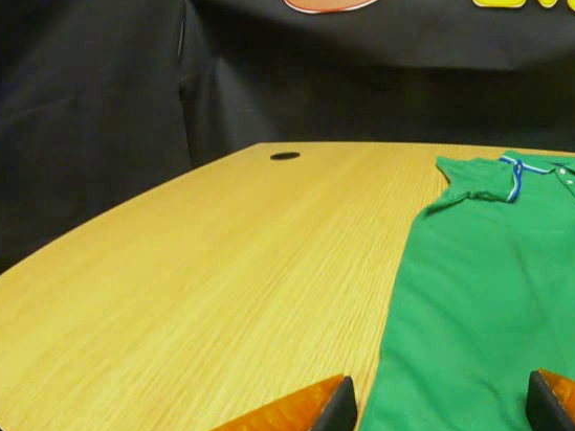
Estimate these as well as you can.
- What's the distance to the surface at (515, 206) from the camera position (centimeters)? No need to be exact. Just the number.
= 29
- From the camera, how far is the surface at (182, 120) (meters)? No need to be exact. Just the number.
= 0.90
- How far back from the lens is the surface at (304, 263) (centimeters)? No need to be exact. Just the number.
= 28
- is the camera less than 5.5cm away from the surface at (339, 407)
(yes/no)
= No
